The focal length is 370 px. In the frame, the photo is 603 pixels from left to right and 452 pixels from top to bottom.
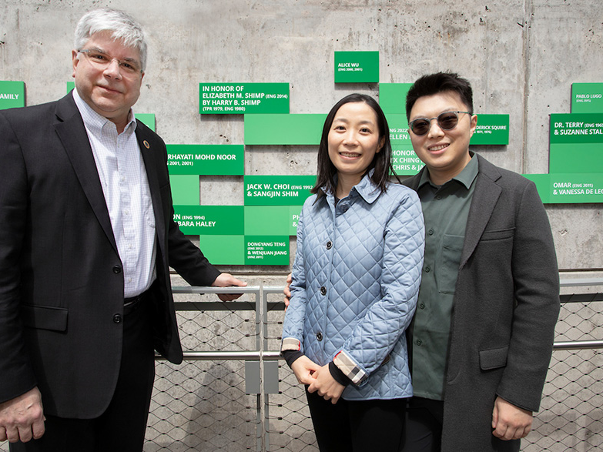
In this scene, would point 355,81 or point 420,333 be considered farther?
point 355,81

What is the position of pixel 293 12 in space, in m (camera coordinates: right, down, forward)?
(-0.06, -1.70, 2.97)

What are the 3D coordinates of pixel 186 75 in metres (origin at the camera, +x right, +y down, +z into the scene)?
(-0.93, -1.22, 2.98)

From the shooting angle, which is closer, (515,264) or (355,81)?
(515,264)

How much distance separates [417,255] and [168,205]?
1010mm

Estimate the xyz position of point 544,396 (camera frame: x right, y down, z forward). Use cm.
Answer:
(197, 139, 309)

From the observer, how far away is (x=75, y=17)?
9.48ft

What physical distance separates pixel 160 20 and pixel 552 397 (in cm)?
444

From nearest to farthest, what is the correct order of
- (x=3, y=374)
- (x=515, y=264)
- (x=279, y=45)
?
(x=3, y=374)
(x=515, y=264)
(x=279, y=45)

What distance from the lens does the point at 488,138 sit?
3090 millimetres

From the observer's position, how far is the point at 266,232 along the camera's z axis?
10.1 ft

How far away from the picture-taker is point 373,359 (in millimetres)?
1144

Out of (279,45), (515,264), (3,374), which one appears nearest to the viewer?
(3,374)

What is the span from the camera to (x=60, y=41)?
2.91m

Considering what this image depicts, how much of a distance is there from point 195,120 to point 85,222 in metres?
2.03

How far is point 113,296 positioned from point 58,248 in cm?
23

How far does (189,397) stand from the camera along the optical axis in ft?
10.2

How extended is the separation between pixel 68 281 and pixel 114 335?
0.23 meters

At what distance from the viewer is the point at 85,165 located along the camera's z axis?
1178 millimetres

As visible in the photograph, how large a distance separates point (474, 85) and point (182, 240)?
2695mm

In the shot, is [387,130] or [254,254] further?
[254,254]

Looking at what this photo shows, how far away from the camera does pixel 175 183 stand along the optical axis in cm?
302

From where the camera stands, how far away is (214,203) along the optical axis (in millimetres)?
3066
